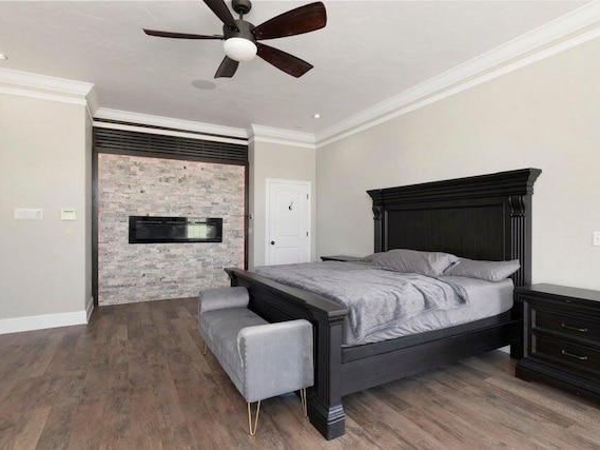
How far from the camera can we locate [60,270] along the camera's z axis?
396 cm

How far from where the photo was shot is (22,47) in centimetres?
313

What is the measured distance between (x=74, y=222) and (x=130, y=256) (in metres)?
1.23

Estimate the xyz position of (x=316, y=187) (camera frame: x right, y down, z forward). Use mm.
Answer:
(325, -729, 6230)

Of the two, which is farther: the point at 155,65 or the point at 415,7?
the point at 155,65

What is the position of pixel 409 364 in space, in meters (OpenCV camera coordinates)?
(0.79, 1.00, 2.32)

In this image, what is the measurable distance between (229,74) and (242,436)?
2.75 m

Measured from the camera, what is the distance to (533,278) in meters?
2.99

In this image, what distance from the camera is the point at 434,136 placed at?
12.8 ft

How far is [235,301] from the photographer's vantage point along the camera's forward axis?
315 cm

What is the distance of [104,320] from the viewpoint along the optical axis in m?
4.19

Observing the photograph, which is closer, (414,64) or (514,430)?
(514,430)

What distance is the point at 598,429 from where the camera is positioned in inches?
78.3

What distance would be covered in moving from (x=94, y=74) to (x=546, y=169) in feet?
15.7

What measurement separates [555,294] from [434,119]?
2334 millimetres

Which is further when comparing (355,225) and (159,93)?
(355,225)

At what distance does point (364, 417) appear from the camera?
2107mm

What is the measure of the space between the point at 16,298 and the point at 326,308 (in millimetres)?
3930

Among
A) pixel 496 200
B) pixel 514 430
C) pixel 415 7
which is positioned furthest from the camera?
pixel 496 200

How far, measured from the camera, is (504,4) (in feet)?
8.28

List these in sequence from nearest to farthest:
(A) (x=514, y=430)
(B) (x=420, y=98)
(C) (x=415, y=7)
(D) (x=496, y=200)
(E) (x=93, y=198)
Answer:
(A) (x=514, y=430), (C) (x=415, y=7), (D) (x=496, y=200), (B) (x=420, y=98), (E) (x=93, y=198)

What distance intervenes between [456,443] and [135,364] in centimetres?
257

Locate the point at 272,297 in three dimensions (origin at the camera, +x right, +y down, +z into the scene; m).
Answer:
(-0.24, 0.63, 2.79)
